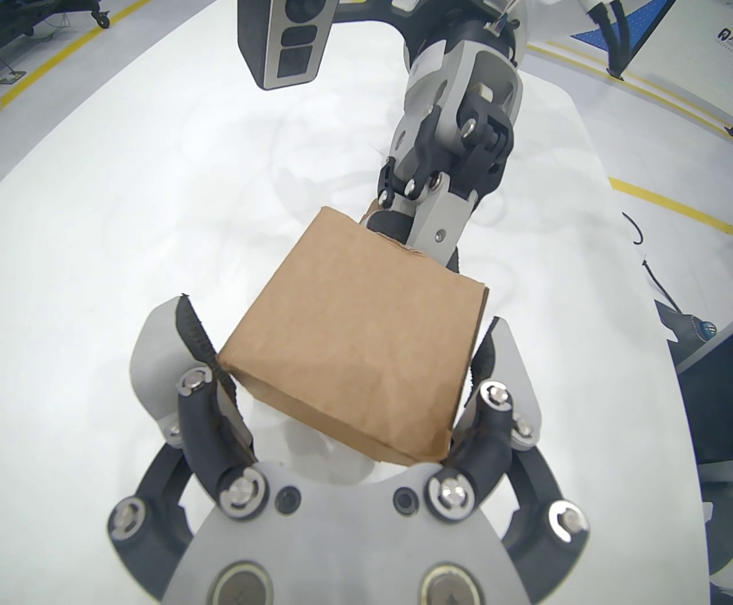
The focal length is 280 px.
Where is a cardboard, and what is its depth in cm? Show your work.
Location: (357, 339)
Opposite edges: (264, 288), (461, 388)
Size in the image = sqrt((461 - 264)^2 + (388 - 288)^2) = 221 px
Real size ≈ 8.2 cm
Distance from the camera = focal length * real size / size in the image = 280 * 8.2 / 221 = 10.4 cm
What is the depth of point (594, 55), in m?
2.170
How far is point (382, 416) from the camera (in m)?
0.089
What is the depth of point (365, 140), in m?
0.279
